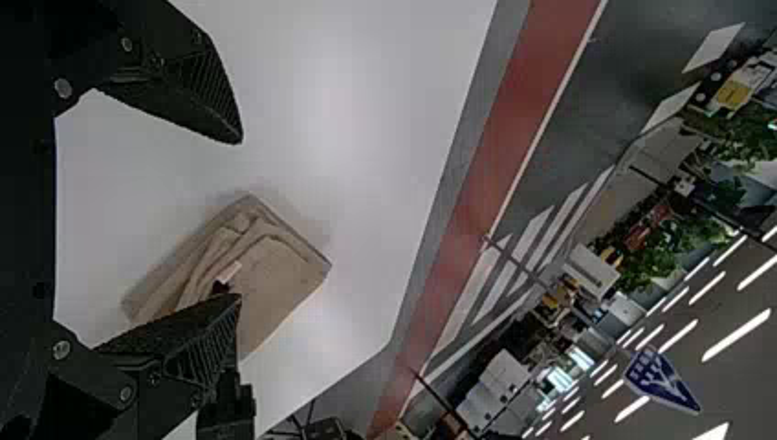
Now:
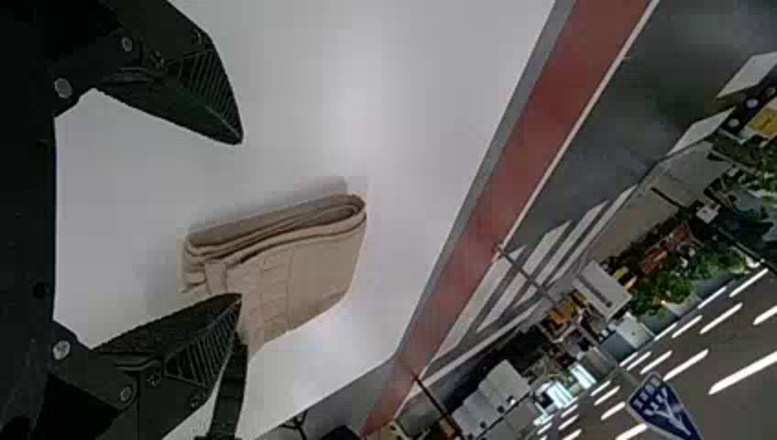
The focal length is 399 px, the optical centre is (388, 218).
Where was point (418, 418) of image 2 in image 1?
[423, 416]
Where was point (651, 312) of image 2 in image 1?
[640, 289]
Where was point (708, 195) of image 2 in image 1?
[683, 169]
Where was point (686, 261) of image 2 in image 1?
[669, 235]
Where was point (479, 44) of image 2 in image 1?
[432, 20]
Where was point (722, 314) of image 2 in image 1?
[708, 283]
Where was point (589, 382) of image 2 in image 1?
[587, 364]
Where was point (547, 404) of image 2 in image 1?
[548, 389]
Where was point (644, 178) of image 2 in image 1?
[620, 158]
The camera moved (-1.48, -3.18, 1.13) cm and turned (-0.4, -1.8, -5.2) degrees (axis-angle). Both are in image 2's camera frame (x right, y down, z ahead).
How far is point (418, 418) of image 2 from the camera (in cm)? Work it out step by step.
In image 1: (423, 416)
Lens distortion: small
With the camera's turn undone = (423, 416) rotated by (0.4, 1.8, 5.2) degrees = (418, 416)
Disparity in y = 416 - 418 = -2 px, too small to triangulate
Depth by eye: about 691.3 cm
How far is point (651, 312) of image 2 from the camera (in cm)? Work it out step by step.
In image 1: (640, 289)
Lens distortion: small
With the camera's turn undone = (640, 289) rotated by (0.4, 1.8, 5.2) degrees = (650, 311)
Disparity in x = 650 - 651 = -1 px, too small to triangulate
Depth by eye: about 873.6 cm
